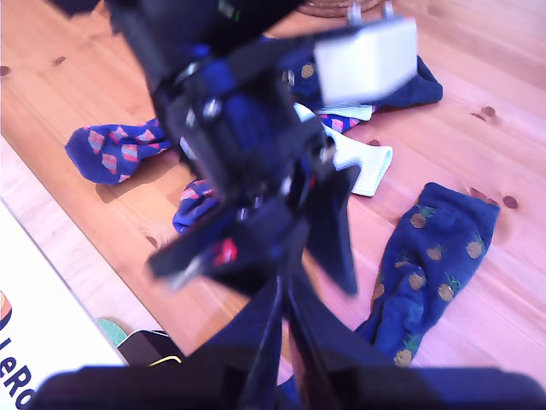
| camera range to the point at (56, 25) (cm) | 62 |
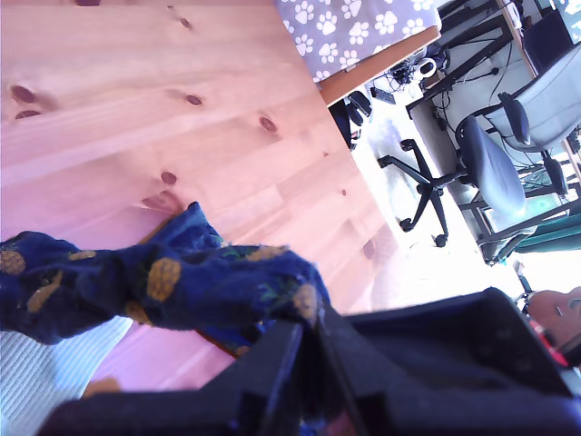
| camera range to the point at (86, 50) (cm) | 37 |
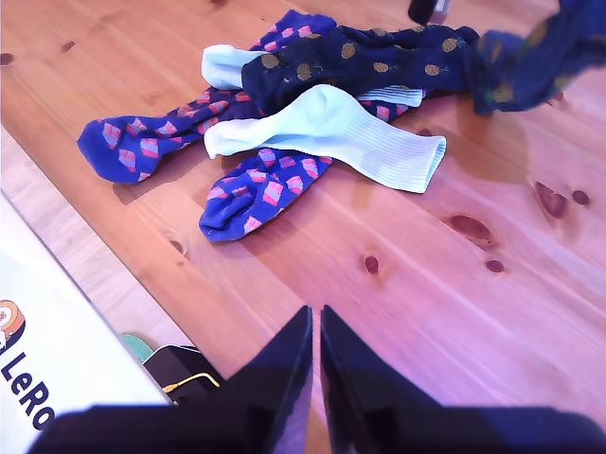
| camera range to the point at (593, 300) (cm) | 34 |
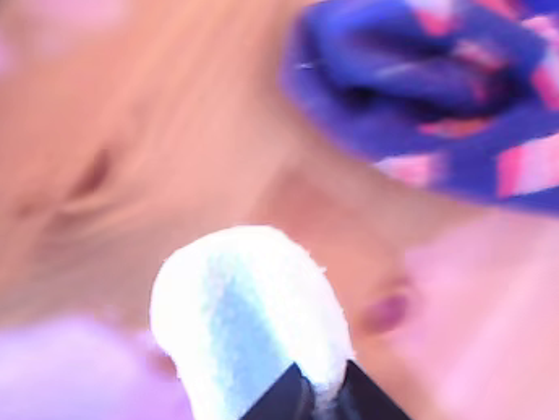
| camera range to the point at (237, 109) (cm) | 21 |
